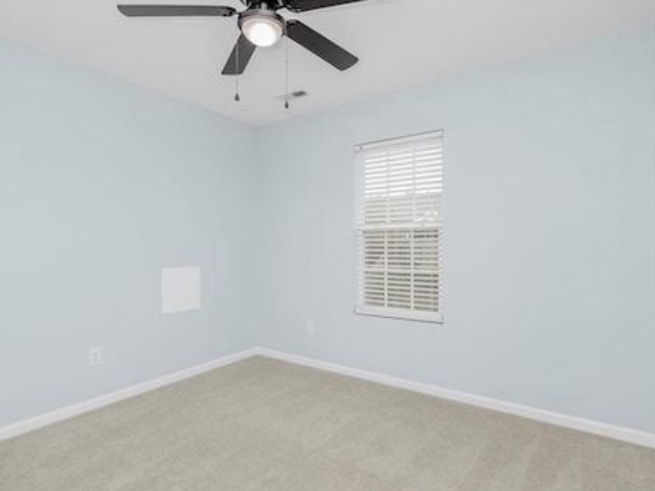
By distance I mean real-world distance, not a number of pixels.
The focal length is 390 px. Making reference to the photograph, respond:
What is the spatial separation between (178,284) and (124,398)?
1058 millimetres

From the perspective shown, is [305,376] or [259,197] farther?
[259,197]

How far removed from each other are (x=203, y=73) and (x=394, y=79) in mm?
1534

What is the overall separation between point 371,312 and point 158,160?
239 centimetres

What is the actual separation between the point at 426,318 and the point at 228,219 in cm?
224

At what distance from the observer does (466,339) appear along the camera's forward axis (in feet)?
10.4

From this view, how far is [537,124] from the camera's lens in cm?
292

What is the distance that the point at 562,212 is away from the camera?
2.81m

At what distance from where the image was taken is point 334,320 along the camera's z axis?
391cm

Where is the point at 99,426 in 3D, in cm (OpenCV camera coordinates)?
(-160, 127, 263)

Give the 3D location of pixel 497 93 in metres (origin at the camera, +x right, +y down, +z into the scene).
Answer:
(1.27, -1.13, 3.08)

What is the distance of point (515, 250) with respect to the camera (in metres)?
2.98

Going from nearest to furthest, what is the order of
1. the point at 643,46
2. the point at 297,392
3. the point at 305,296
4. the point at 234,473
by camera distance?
the point at 234,473 → the point at 643,46 → the point at 297,392 → the point at 305,296

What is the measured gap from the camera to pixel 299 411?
9.65 ft

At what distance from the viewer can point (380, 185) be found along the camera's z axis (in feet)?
12.1

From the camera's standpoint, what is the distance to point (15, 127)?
254cm

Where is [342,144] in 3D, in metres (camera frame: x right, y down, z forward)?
(0.13, -0.98, 3.90)

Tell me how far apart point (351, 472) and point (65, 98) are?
10.5ft

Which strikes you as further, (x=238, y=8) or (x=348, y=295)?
(x=348, y=295)

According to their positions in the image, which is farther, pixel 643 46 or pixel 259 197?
pixel 259 197

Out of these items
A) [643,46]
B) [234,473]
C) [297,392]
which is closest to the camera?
[234,473]

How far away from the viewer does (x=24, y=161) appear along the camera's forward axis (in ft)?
8.49

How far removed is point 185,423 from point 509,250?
8.76ft
